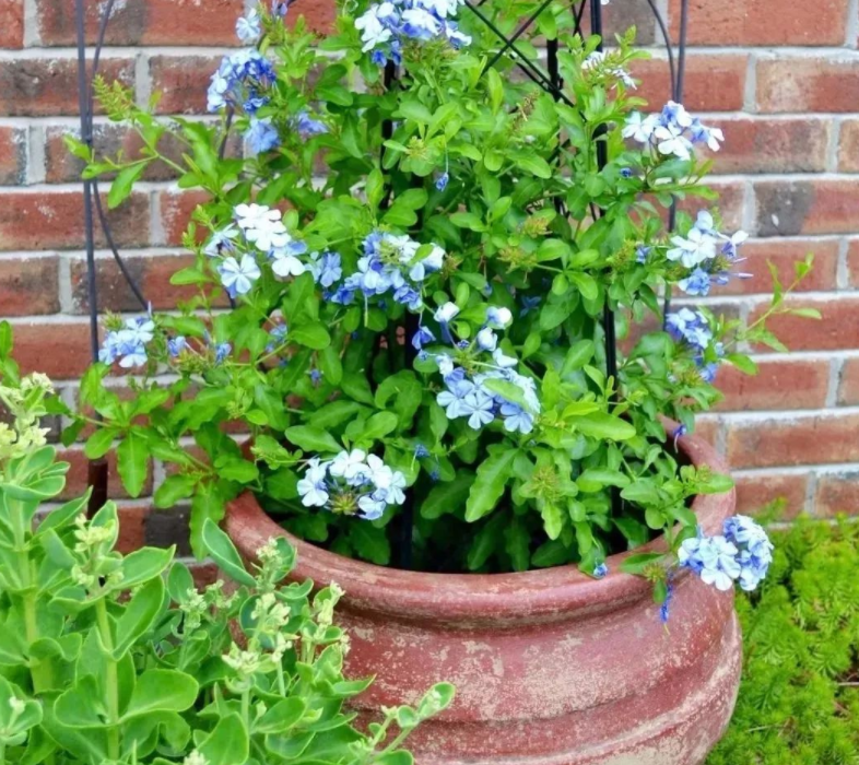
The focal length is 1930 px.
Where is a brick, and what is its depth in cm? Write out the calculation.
Location: (141, 275)
Endpoints: (72, 287), (195, 287)
Size in pixels = 195 - 72 = 123 px
Real size: about 16.8 cm
Depth = focal length * real size / size in pixels = 1930 * 16.8 / 123 = 263.6 cm
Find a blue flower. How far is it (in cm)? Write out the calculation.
Location: (750, 550)
Endpoints: (741, 516), (759, 584)
Size in pixels = sqrt((759 - 741)^2 + (584 - 516)^2) = 70 px
Real size: about 7.5 cm
Depth = focal length * real size / size in pixels = 1930 * 7.5 / 70 = 206.8 cm
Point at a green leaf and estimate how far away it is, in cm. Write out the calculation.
Location: (139, 616)
Endpoints: (114, 660), (161, 578)
Size in pixels = sqrt((161 - 114)^2 + (660 - 578)^2) = 95 px
Real size: about 8.6 cm
Depth = focal length * real size / size in pixels = 1930 * 8.6 / 95 = 174.7 cm
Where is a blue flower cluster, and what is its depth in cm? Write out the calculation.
Location: (479, 375)
Endpoints: (435, 312), (524, 434)
Size in pixels = sqrt((524 - 435)^2 + (434 - 312)^2) = 151 px
Real size: about 16.0 cm
Depth = focal length * real size / size in pixels = 1930 * 16.0 / 151 = 204.5 cm
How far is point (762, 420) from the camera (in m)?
2.95
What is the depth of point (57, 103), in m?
2.55
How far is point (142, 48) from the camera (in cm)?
255.5
